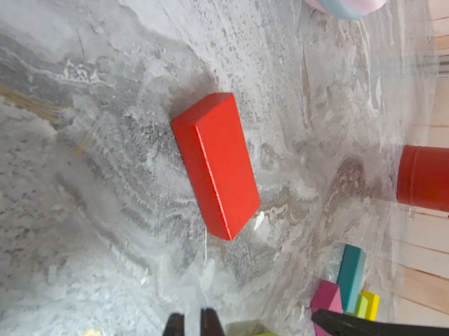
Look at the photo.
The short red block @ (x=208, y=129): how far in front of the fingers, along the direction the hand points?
approx. 2.1 in
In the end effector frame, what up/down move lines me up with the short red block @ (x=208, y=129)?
1.6 in up
